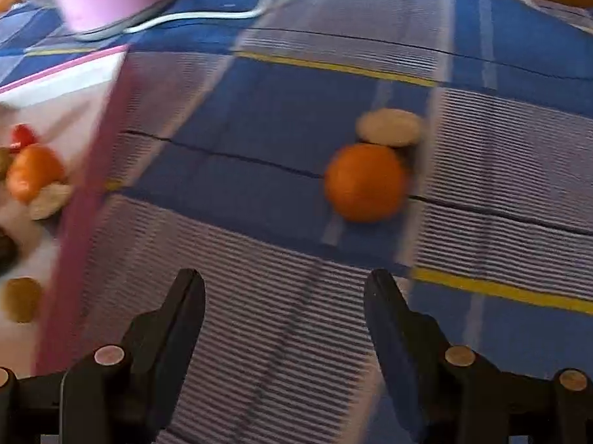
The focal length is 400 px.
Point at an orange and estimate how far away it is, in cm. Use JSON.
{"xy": [366, 181], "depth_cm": 18.8}
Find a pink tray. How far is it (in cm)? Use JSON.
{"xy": [75, 105], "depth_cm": 32.6}
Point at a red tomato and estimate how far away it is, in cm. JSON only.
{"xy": [21, 137], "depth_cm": 27.5}
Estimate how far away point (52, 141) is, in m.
0.294
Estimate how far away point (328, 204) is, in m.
0.220
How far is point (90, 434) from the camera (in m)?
0.051
